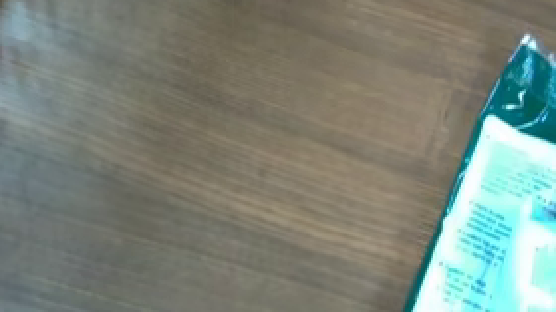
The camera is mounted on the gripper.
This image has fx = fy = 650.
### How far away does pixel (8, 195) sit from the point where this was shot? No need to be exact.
The depth is 0.31 m.

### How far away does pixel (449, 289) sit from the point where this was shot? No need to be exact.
The depth is 0.31 m.

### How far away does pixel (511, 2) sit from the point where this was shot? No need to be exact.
The depth is 0.34 m.

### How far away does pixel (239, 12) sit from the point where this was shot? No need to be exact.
The depth is 0.32 m.

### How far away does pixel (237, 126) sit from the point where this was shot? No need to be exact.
The depth is 0.32 m.

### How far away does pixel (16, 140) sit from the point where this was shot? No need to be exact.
The depth is 0.31 m.

